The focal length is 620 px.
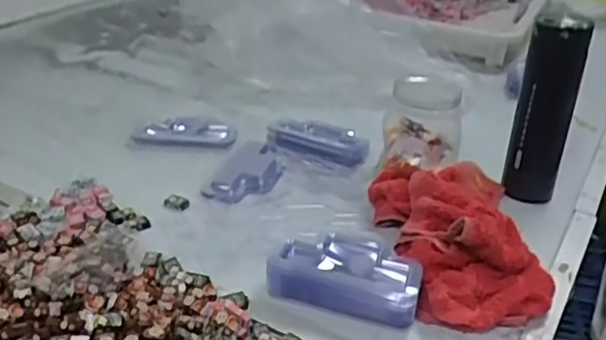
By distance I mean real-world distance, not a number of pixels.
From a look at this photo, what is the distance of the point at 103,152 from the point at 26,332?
33.5 centimetres

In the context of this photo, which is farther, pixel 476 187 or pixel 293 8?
pixel 293 8

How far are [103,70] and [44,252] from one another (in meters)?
0.492

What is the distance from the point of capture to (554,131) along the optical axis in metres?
0.946

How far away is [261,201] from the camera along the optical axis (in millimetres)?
722

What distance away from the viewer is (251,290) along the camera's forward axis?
59.0 cm

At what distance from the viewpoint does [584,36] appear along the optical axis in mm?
723

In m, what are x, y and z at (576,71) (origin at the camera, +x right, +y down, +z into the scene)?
(0.355, -0.127, 0.801)

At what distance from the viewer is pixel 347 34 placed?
94.1 centimetres

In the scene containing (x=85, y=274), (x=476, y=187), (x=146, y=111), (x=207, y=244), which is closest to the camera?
(x=85, y=274)

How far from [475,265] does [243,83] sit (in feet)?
1.805

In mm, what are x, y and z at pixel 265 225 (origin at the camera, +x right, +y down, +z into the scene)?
(-41, 62, 678)

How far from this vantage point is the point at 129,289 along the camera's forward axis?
21.77 inches

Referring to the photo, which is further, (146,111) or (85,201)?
(146,111)

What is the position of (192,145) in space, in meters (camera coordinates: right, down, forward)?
(-0.149, -0.033, 0.833)

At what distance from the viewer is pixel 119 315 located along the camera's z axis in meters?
0.515

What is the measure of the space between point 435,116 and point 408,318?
1.027 feet

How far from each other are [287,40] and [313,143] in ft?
0.880

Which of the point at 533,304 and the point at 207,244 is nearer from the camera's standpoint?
the point at 533,304

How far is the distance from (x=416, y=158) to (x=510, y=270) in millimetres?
193

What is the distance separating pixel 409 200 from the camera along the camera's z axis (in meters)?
0.663

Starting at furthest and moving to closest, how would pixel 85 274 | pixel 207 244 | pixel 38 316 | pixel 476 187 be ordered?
1. pixel 476 187
2. pixel 207 244
3. pixel 85 274
4. pixel 38 316

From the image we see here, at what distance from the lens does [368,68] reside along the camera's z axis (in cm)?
95.0
